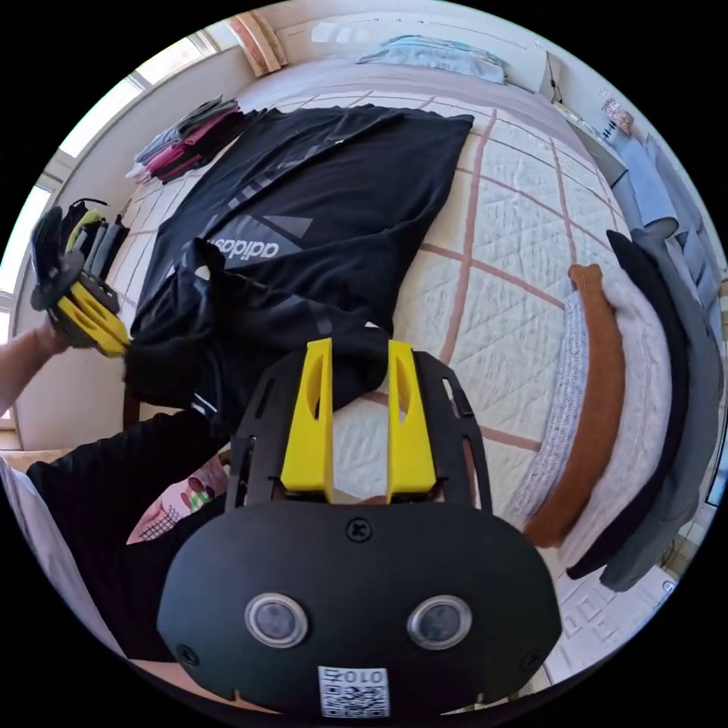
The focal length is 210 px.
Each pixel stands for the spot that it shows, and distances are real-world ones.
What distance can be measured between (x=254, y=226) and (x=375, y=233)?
191 millimetres

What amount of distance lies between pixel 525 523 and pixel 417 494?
0.786ft

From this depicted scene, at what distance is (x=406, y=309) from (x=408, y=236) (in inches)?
3.64

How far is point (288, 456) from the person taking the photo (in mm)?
65

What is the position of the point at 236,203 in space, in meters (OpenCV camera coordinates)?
(-0.226, -0.291, 0.262)

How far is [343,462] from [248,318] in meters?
0.20

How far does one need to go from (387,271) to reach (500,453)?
0.24 meters

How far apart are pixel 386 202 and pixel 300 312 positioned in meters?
0.19

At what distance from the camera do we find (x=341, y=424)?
231mm

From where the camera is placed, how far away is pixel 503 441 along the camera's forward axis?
20.3cm

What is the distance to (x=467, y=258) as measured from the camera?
0.22m

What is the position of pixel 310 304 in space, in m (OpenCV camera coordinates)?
(-0.059, -0.071, 0.219)

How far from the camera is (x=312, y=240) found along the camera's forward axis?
24.1 centimetres

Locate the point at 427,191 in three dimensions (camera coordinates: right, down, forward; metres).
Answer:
(0.085, -0.246, 0.226)

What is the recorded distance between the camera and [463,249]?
0.737 ft

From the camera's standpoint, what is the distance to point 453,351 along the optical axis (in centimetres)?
21.7

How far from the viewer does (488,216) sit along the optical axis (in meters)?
0.22

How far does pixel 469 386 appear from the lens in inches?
8.36
